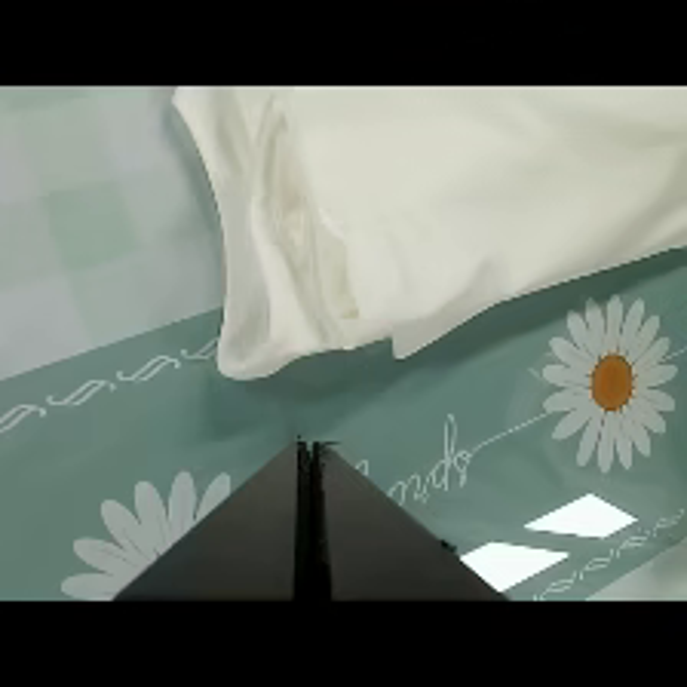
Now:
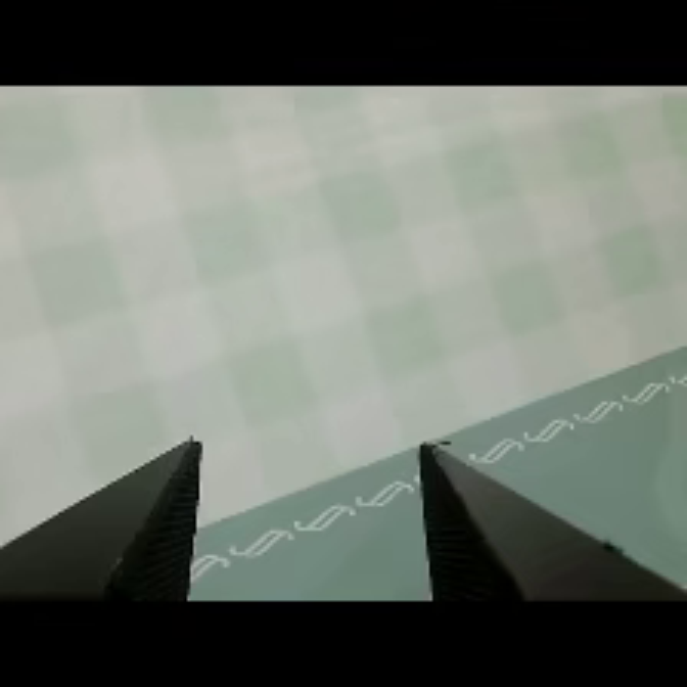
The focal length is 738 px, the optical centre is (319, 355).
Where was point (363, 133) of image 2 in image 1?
out of view
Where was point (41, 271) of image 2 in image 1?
out of view
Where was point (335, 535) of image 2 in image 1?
[155, 384]
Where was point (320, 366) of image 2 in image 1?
[141, 212]
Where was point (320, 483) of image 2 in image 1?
[140, 332]
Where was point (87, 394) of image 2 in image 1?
out of view
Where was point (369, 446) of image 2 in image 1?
[192, 296]
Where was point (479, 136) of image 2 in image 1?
out of view
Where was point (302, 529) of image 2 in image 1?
[120, 378]
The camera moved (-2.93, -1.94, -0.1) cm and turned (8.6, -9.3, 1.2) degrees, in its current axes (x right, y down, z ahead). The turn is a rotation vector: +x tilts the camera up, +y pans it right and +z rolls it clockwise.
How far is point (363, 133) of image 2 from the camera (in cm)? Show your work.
In image 1: out of view, so can't triangulate
Estimated depth ≈ 41.0 cm
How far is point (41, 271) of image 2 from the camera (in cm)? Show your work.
In image 1: out of view, so can't triangulate
Estimated depth ≈ 35.5 cm
